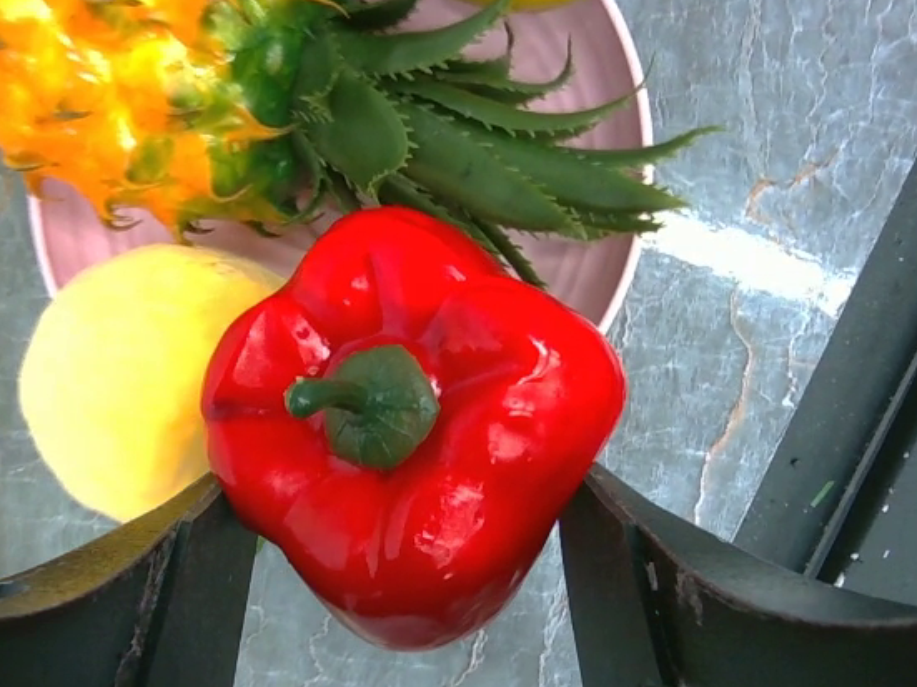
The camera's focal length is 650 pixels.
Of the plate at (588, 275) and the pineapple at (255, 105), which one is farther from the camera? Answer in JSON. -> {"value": "plate"}
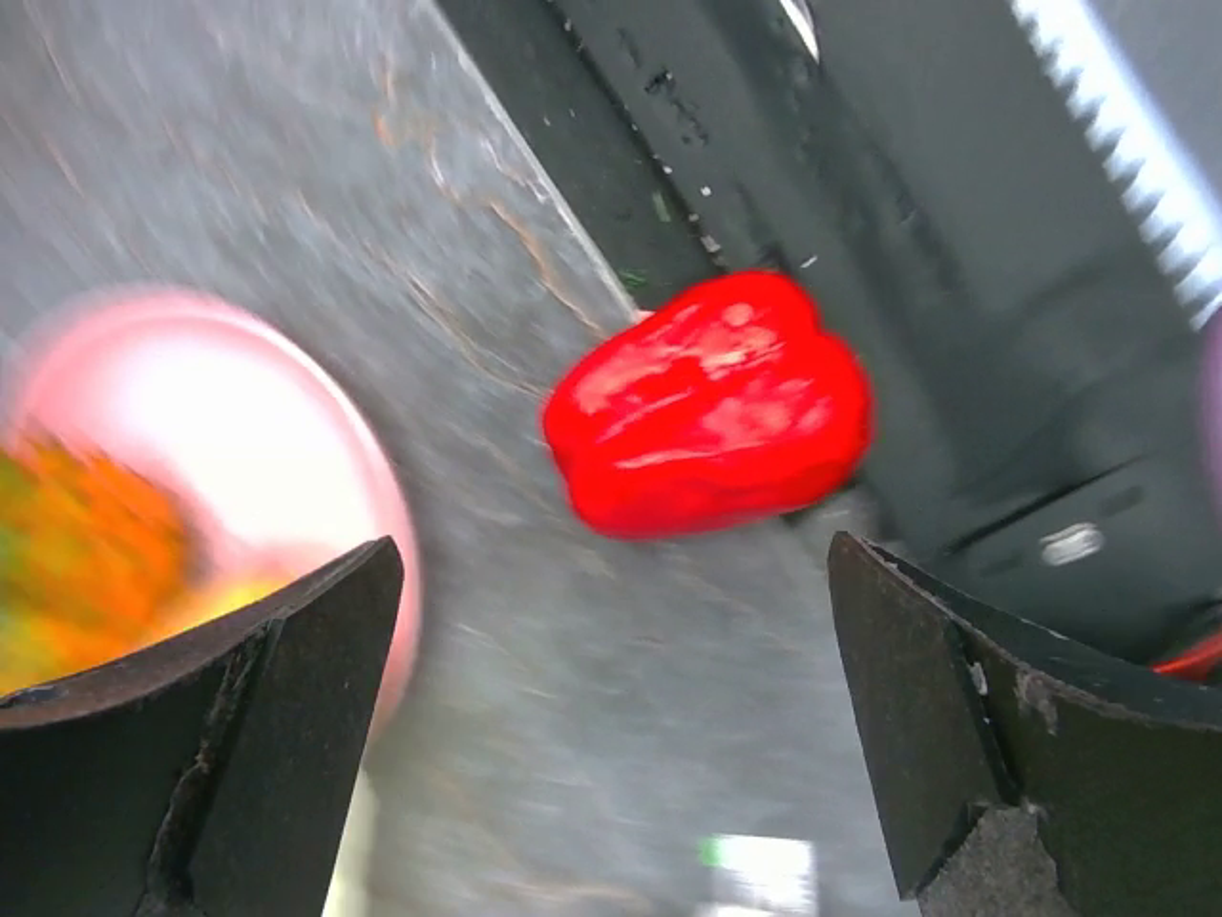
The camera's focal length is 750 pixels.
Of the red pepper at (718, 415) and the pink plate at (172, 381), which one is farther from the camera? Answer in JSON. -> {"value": "pink plate"}
